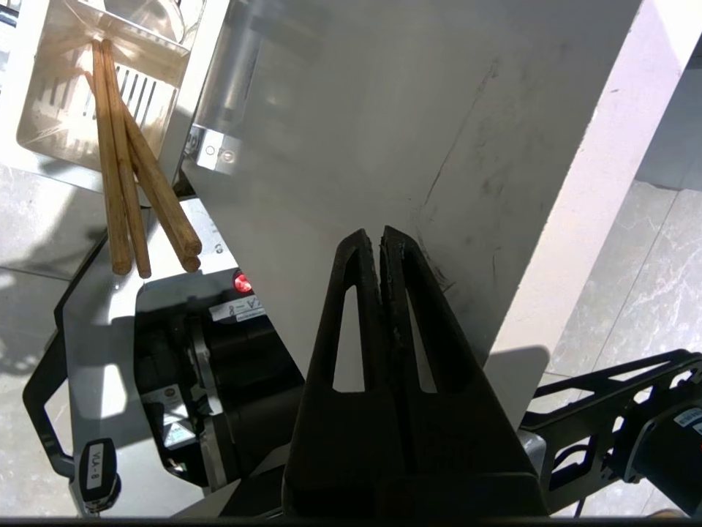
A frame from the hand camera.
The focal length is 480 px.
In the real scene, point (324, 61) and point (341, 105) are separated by 30 millimetres, point to point.
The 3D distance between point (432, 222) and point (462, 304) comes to 25 millimetres.
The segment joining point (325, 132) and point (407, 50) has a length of 48 millimetres.
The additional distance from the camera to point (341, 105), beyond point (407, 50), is 28 millimetres.
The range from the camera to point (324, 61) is 196 millimetres.
